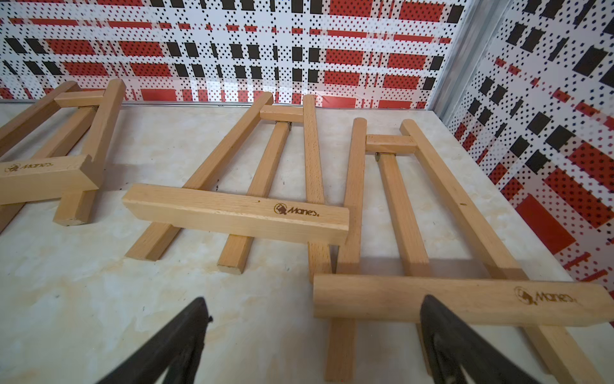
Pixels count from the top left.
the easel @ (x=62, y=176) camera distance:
0.198m
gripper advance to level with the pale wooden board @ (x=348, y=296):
0.032m
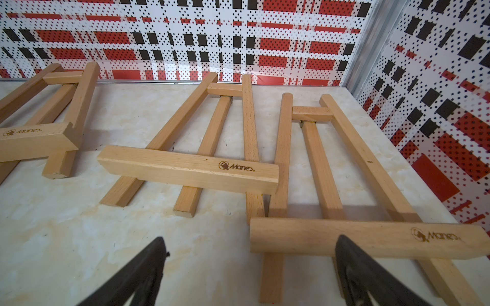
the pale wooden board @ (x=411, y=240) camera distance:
0.137m
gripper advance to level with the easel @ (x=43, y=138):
0.116m
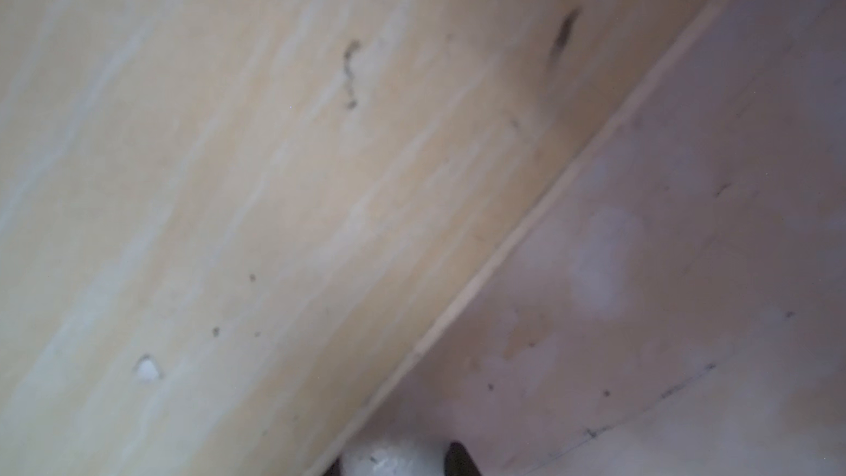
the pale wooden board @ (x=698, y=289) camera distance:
0.088m
